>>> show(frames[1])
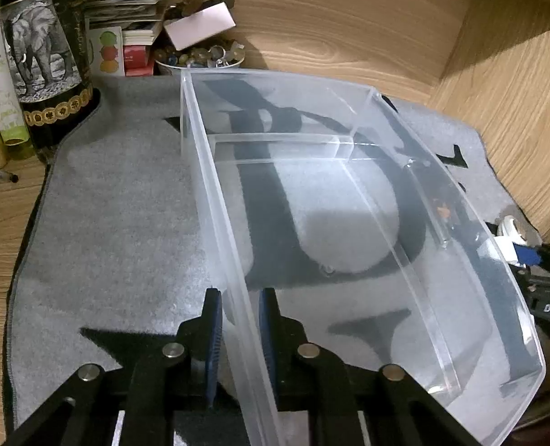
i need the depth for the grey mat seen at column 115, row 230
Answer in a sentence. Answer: It's about 6.3 inches away.
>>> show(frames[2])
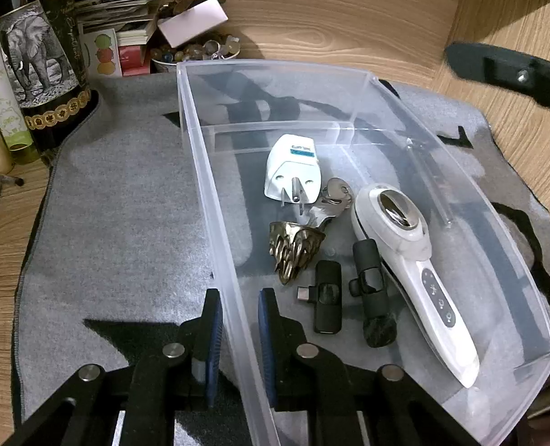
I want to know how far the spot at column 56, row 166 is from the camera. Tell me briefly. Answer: Maybe 6.6 inches.
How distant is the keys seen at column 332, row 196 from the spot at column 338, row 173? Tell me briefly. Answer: Roughly 1.7 inches in a straight line.
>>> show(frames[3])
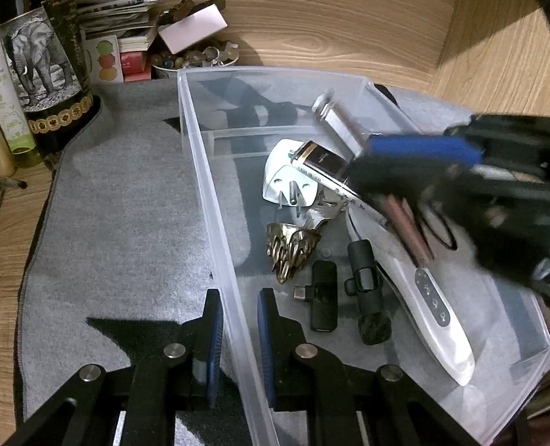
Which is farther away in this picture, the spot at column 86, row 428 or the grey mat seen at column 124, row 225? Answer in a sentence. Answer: I think the grey mat seen at column 124, row 225.
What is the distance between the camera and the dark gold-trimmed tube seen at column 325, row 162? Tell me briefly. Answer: Looks like 6.7 inches.
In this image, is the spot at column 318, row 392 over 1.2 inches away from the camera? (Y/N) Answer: Y.
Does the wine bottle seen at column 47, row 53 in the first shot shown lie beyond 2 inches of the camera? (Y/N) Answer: Y.
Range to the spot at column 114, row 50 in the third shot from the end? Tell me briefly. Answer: Looks like 7.8 inches.
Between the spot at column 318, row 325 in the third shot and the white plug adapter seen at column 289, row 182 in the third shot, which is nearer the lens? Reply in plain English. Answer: Looks like the spot at column 318, row 325 in the third shot.
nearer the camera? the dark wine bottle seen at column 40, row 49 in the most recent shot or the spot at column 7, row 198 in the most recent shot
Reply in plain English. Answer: Going with the dark wine bottle seen at column 40, row 49 in the most recent shot.
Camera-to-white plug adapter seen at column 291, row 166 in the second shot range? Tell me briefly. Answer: About 6.7 inches.
